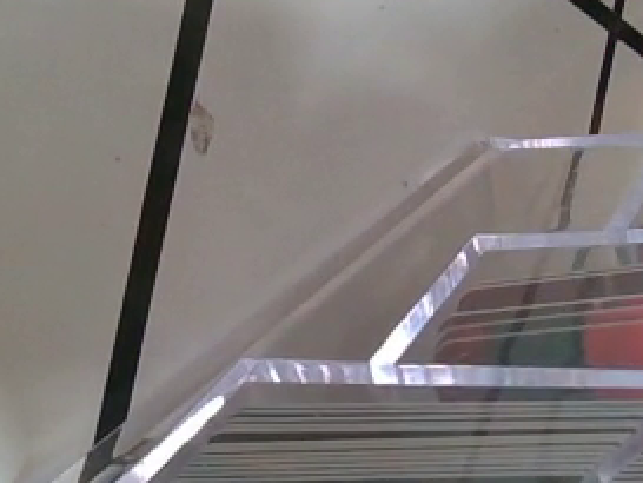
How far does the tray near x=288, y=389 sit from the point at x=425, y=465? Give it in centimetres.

roughly 2.4 cm

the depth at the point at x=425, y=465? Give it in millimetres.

It's 88 mm away.

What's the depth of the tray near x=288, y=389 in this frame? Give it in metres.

Somewhere near 0.107 m.

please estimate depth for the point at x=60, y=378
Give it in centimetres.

That's 9.7 cm.

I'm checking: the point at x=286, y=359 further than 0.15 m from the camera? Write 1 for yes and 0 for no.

0

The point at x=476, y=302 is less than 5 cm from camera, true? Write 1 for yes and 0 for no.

0

